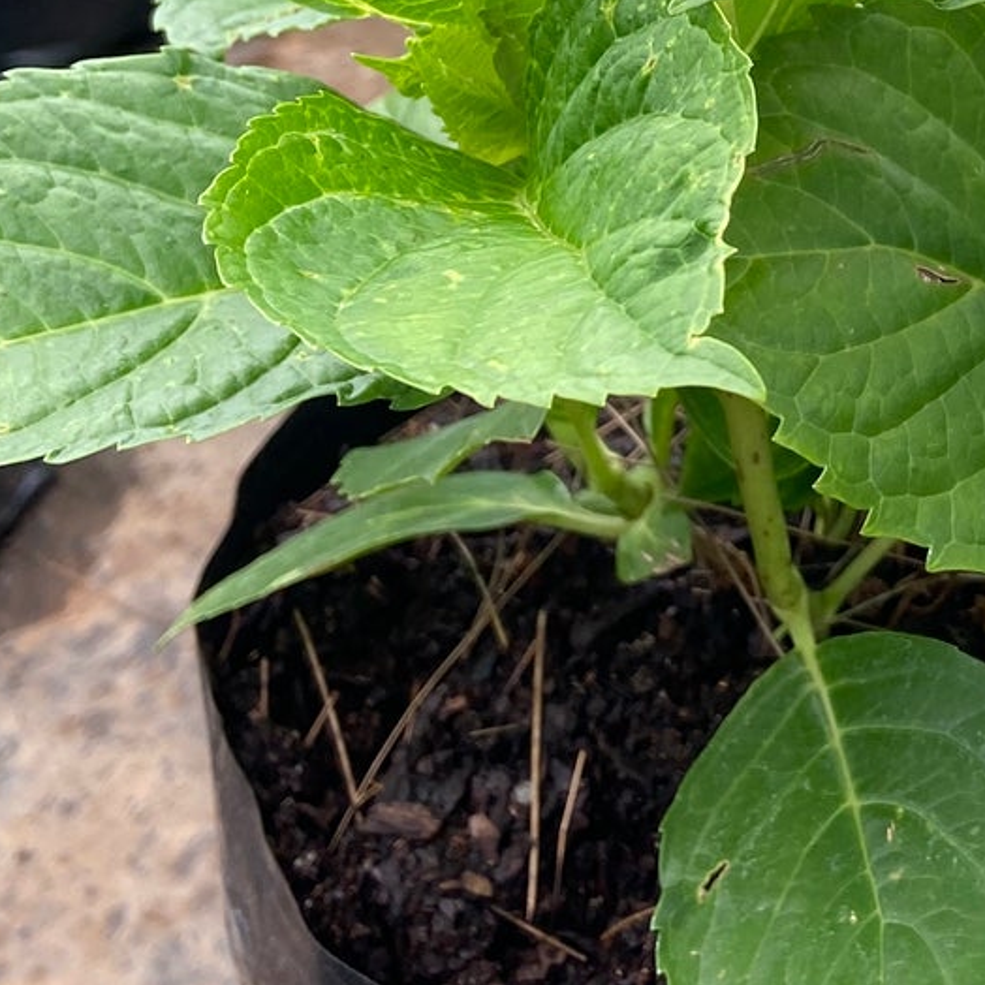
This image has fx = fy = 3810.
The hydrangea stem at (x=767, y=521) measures 0.5 centimetres across.
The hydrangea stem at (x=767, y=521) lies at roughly 55.1 centimetres from the camera.
